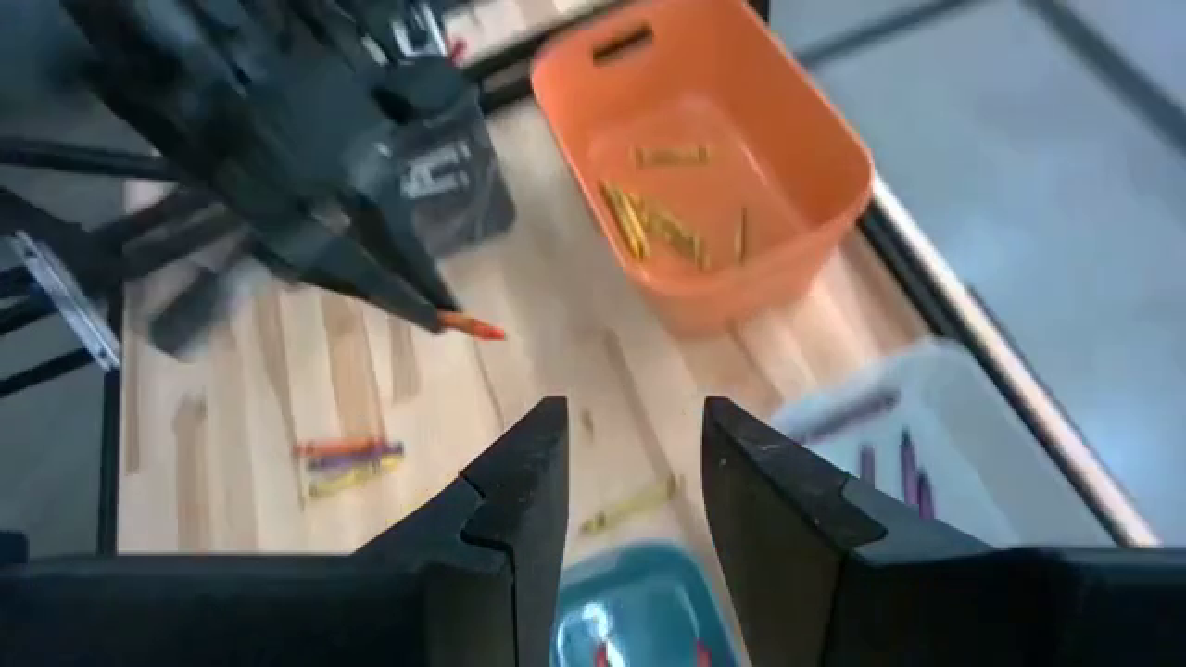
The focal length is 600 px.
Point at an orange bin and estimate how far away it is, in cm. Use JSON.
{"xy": [673, 76], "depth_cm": 57.9}
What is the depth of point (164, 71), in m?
0.227
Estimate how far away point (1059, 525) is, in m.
0.353
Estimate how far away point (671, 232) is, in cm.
54.6
